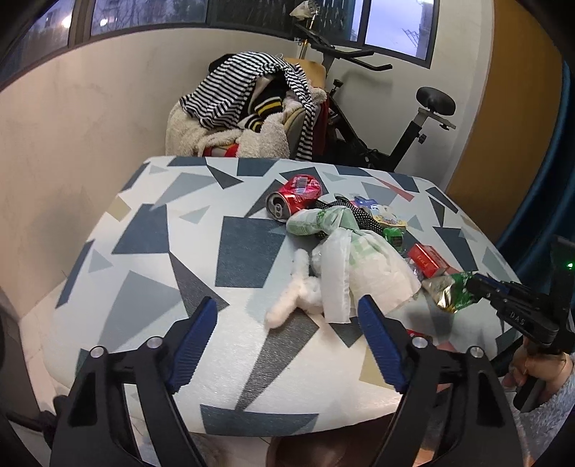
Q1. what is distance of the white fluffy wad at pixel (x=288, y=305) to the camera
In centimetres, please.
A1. 23.1 cm.

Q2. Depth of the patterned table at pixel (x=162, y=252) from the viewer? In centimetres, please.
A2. Looks like 30.0 cm.

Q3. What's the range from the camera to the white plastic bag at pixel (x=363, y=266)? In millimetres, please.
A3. It's 212 mm away.

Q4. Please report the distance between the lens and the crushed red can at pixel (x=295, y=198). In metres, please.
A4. I'd estimate 0.347 m.

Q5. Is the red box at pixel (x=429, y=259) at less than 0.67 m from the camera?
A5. yep

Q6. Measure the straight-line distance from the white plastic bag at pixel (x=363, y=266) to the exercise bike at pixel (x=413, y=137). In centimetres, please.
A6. Approximately 98.5 cm.

